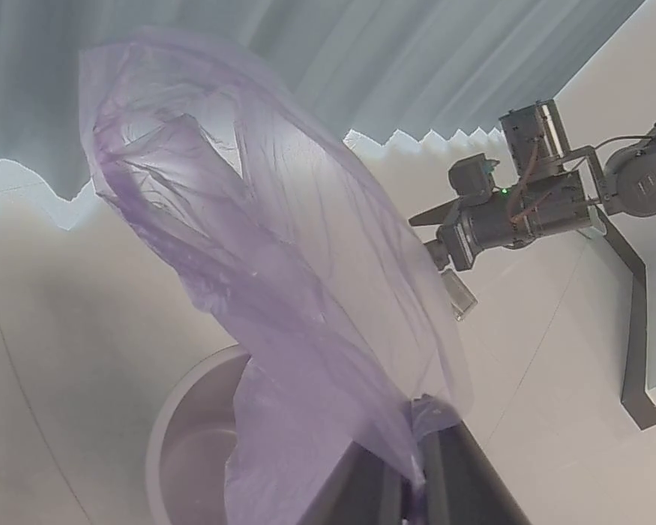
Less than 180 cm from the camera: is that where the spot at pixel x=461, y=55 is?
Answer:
yes
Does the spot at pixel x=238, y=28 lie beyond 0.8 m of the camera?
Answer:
no
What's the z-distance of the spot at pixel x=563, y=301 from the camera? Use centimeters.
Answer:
118.1
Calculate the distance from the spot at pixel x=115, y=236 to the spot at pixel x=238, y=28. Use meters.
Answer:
0.376
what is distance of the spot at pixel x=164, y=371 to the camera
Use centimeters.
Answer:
53.9
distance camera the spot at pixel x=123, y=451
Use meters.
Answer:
0.456
